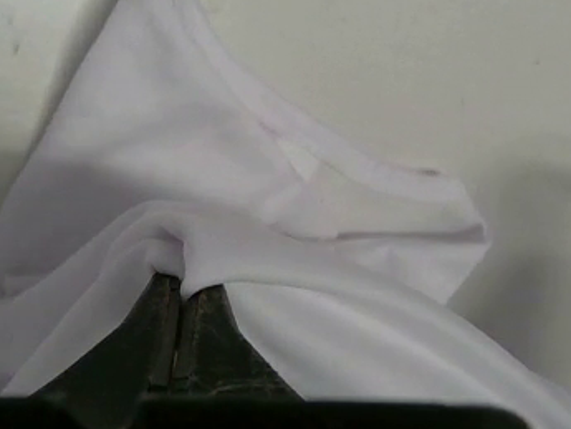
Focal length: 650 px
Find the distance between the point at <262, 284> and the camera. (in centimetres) Along the camera's viewing axis, the point at <262, 284> is 16.4 centimetres out.
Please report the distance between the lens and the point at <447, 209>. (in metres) The point at <447, 209> has a depth from the camera of 0.334 metres.
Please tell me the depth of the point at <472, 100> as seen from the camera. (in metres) Measured from the camera, the point at <472, 100> is 0.326 metres away.
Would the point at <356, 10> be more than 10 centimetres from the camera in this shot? yep
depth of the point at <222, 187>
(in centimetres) The depth of the point at <222, 187> is 25.0 centimetres.
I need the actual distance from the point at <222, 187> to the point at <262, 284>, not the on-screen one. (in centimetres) Taking depth into account, the point at <222, 187> and the point at <262, 284> are 9.3 centimetres apart.
